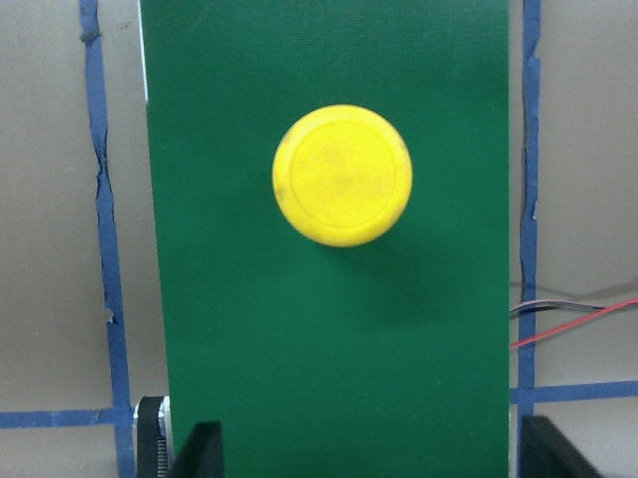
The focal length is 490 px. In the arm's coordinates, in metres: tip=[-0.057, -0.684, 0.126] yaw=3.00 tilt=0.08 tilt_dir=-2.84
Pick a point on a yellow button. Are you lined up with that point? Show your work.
Yellow button: pixel (342, 164)
Spot straight below the gripper: (349, 375)
Offset right in the picture ≈ -0.006 m
Offset up in the picture ≈ 0.086 m
Picture right, in the arm's axes = (cos(yaw), sin(yaw)) = (cos(3.00), sin(3.00)) = (-0.990, 0.141)
Picture up, in the arm's axes = (-sin(yaw), cos(yaw)) = (-0.141, -0.990)
Move = offset right · picture right + offset up · picture up = -0.006 · (-0.990, 0.141) + 0.086 · (-0.141, -0.990) = (-0.006, -0.086) m
New position = tip + move = (-0.057, -0.684) + (-0.006, -0.086) = (-0.063, -0.770) m
Distance to move = √((-0.006)² + (-0.086)²) = 0.086 m
Lined up (within 0.02 m)? 0.086 ≥ 0.02, so no
